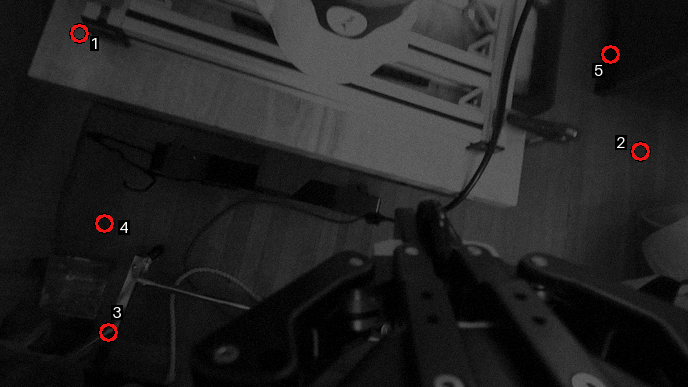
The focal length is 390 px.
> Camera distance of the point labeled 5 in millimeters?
1579
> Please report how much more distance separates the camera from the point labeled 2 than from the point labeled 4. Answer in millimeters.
509
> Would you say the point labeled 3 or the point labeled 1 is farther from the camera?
point labeled 3
